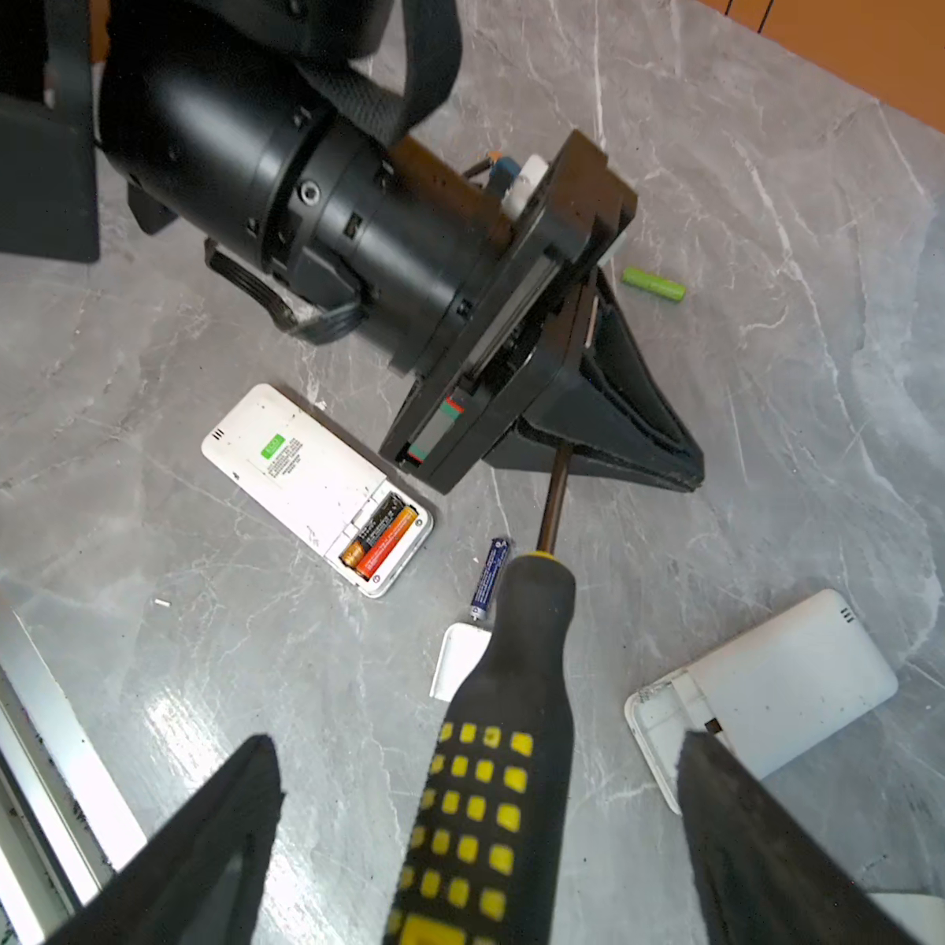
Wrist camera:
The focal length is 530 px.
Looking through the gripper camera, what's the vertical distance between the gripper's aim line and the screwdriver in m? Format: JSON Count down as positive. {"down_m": 0.003}
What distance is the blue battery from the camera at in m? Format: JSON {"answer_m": 0.289}
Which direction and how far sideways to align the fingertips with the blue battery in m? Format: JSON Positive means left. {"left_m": -0.005}
